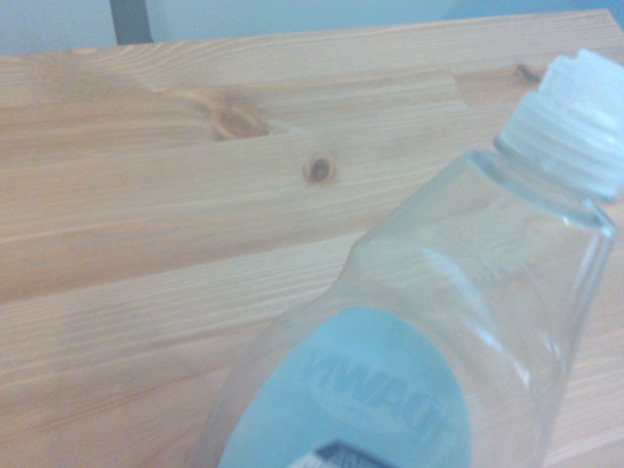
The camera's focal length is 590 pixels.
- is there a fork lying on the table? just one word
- no
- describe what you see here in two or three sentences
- a clear bottle with a pale cap and a blue-green dawn label sits on the right side of a light wooden surface. the wood has visible grain and a few dark knots. the image is a bit blurry, with a bluish background along the top edge.
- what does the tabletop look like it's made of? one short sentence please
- it looks like it's made of light wood.
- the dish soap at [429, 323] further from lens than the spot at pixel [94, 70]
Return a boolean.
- false
